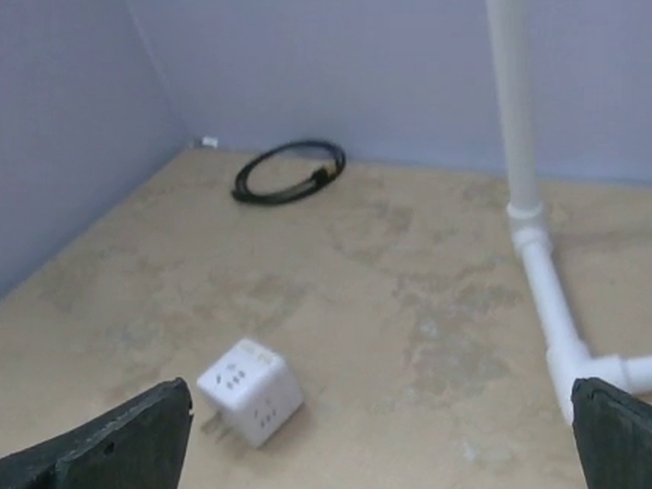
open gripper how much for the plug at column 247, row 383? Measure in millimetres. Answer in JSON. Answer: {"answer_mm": 72}
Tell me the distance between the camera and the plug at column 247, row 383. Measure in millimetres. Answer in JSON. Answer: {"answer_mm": 502}
